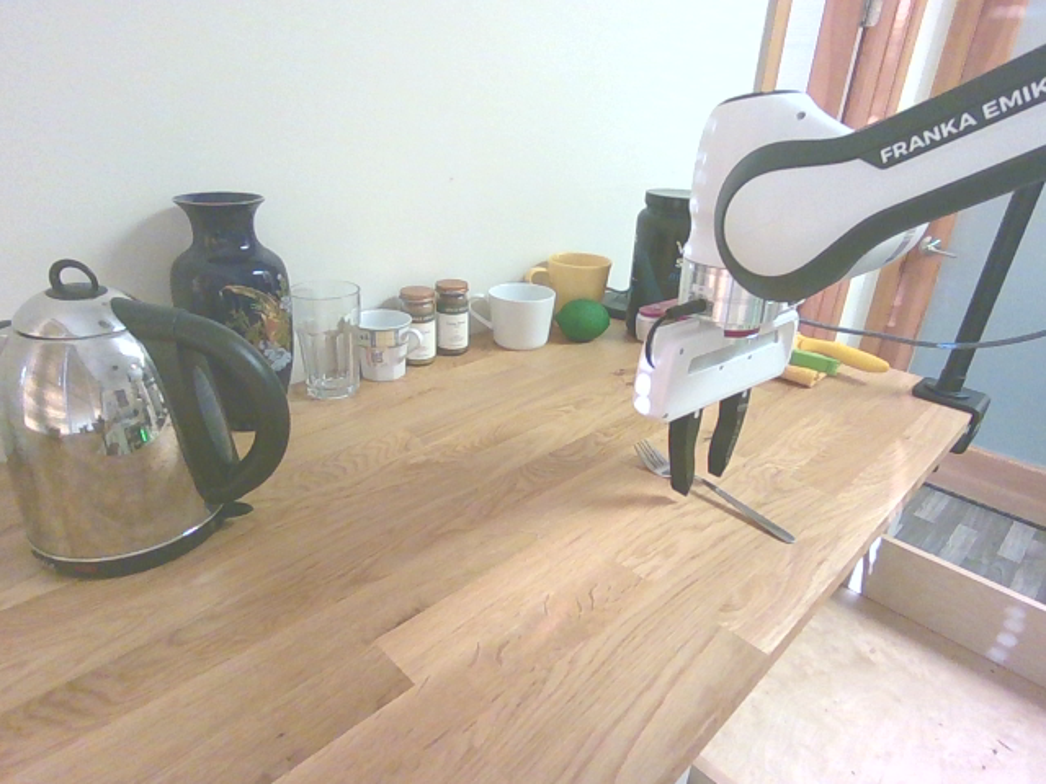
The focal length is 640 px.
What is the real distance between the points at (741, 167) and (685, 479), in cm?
29.6
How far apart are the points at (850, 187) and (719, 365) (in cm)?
21.9
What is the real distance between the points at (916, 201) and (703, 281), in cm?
19.5
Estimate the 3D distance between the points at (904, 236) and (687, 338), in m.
0.163
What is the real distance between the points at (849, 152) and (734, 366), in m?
0.244
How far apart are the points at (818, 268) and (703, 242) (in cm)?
15.0
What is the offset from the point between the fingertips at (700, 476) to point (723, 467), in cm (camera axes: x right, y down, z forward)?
2.7, -0.7, 1.2
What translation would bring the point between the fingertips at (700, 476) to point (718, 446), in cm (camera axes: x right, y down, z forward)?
2.1, -2.9, 1.0
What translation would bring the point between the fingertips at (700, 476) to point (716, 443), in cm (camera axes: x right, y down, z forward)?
2.0, -3.2, 1.1
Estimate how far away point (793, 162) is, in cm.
38.0
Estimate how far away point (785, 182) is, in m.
0.382
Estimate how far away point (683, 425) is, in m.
0.574
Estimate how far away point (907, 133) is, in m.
0.342
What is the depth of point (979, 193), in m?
0.332
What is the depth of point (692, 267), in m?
0.538
